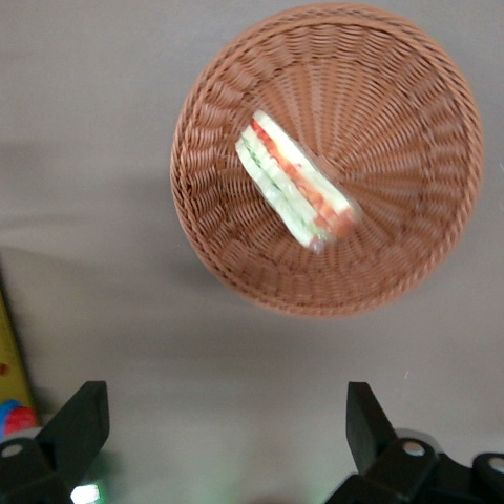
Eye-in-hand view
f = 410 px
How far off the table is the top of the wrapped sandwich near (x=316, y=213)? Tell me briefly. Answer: It reaches 13.3cm.
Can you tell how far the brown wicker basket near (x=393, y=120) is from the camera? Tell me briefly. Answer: Depth: 40.2cm.
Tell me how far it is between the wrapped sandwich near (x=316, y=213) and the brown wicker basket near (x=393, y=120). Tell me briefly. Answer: About 15.6cm apart.
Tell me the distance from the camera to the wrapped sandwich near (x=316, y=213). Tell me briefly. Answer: 32.1cm from the camera.
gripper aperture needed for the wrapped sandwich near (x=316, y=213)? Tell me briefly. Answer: Close to 5.1cm.
